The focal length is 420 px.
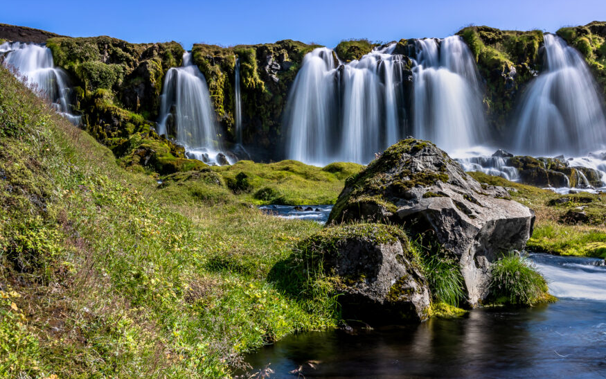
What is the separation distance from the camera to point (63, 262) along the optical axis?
4545 millimetres

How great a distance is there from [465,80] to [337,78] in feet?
54.6

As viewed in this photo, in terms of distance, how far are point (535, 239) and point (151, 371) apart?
16.5 meters

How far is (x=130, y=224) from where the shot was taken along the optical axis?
297 inches

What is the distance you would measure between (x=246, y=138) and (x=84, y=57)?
2243cm

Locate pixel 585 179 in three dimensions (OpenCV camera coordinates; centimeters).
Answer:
(2569, -91, 4013)

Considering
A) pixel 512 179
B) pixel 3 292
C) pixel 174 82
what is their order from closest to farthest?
pixel 3 292, pixel 512 179, pixel 174 82

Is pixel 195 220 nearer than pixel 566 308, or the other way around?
pixel 566 308

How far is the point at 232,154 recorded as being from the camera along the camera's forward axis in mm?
56855

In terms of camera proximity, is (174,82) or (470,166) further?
(174,82)

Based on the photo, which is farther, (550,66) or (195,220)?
(550,66)

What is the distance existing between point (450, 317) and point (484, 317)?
70 cm

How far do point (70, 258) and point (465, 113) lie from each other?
2266 inches

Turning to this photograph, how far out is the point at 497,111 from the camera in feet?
197

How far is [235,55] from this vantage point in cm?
5906

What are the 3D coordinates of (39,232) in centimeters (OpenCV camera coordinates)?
(-308, 50, 477)

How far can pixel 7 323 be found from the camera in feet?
10.0

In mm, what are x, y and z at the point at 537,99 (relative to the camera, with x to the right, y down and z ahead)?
(31149, -11936, 58624)

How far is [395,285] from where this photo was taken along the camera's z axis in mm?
8308

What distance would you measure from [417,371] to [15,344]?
16.5 ft

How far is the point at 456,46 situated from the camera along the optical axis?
58.4 metres

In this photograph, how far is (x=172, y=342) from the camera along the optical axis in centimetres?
479

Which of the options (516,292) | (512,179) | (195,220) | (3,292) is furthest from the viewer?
(512,179)
